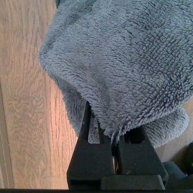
the spot at pixel (174, 151) z distance from camera: 56.6 centimetres.
the spot at pixel (50, 11) or the spot at pixel (65, 163) farther away: The spot at pixel (65, 163).
camera range to the spot at pixel (25, 165): 57.4 centimetres.
lens-to-spot at pixel (31, 159) distance: 56.6 centimetres.
the spot at pixel (7, 171) depth estimate: 55.4 centimetres.
the spot at pixel (47, 112) distance to camera: 50.5 centimetres.
